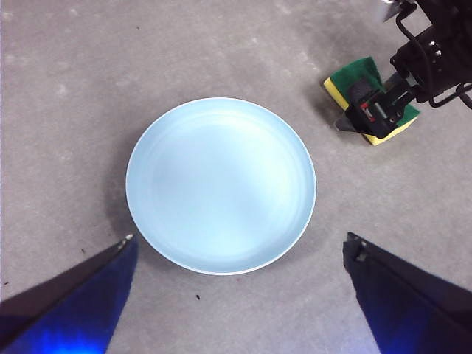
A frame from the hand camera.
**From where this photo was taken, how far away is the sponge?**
41.7 cm

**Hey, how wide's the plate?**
20.1 cm

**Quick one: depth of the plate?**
37.6 cm

